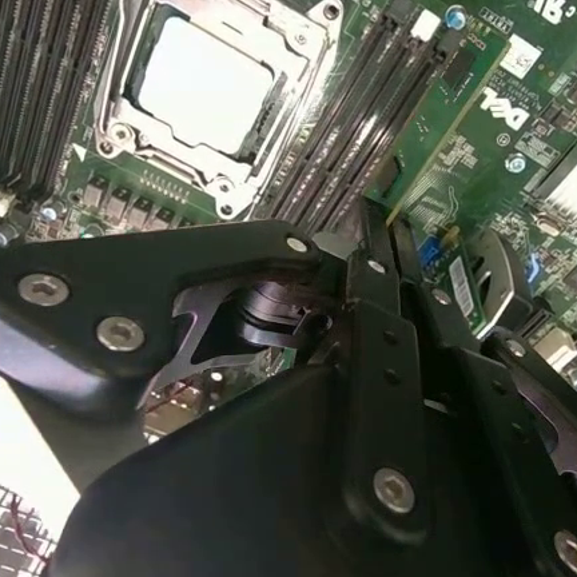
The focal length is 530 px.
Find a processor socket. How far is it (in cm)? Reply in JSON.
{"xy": [217, 71], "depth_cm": 19.6}
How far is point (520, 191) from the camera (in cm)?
22.2
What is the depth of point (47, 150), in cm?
22.1
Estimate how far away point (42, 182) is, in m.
0.230
